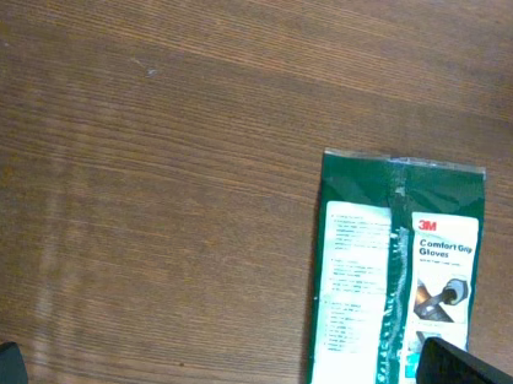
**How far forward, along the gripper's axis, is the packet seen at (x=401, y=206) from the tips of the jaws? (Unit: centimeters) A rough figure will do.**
23

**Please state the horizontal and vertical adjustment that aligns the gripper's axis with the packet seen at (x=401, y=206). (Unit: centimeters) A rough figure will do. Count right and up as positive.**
[+15, -6]

